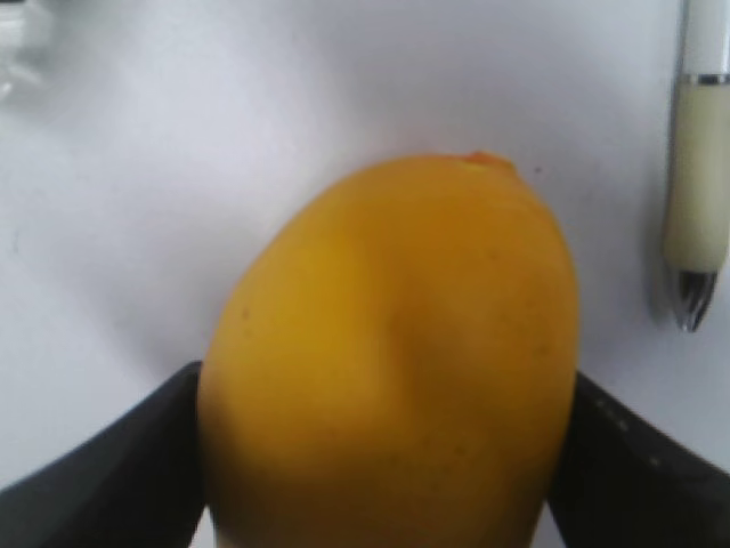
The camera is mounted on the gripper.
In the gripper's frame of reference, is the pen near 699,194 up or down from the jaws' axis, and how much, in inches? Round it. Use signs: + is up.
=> 2
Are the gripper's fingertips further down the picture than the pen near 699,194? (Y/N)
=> Y
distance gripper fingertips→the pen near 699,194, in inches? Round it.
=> 3
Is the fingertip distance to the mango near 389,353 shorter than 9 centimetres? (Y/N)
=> Y
